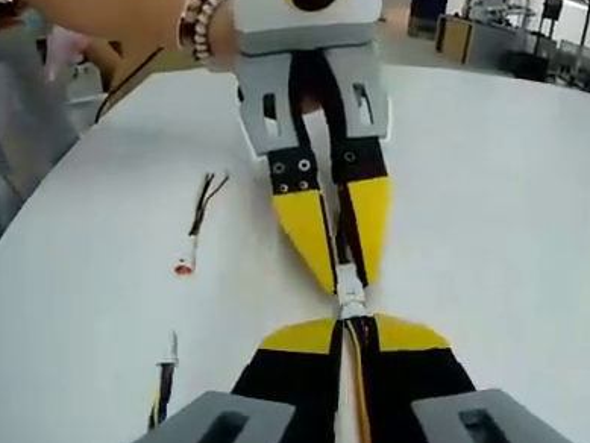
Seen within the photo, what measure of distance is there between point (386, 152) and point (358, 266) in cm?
15.5

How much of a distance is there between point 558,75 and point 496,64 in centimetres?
100.3

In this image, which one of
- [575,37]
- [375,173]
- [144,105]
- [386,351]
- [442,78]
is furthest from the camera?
[575,37]

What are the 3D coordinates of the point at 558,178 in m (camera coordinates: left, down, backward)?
(-0.253, -0.034, -0.231)

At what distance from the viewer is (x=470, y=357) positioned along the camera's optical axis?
0.400 feet

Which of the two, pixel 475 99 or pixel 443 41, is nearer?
pixel 475 99

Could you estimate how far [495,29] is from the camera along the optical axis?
3209 mm

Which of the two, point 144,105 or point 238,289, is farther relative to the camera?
point 144,105

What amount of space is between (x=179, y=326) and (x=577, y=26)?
19.389 feet

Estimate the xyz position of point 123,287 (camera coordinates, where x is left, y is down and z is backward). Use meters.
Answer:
(0.097, 0.039, -0.160)

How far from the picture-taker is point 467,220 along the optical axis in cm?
19.4

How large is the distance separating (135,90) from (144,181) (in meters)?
0.300

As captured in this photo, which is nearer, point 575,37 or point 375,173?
point 375,173

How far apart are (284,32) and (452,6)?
6.085 metres

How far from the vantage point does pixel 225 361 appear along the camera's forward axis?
0.131 meters

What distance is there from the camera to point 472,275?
0.159 meters

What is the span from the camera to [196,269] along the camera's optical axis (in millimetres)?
172

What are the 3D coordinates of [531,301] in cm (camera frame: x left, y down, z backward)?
(-12.7, 5.0, -13.9)

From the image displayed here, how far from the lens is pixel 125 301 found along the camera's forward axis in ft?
0.504

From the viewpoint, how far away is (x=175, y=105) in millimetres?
373

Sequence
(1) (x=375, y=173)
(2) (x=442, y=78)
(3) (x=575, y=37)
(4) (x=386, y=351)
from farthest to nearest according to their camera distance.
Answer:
(3) (x=575, y=37) > (2) (x=442, y=78) > (1) (x=375, y=173) > (4) (x=386, y=351)

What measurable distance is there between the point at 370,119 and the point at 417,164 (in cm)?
11.8

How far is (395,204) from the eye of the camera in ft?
0.695
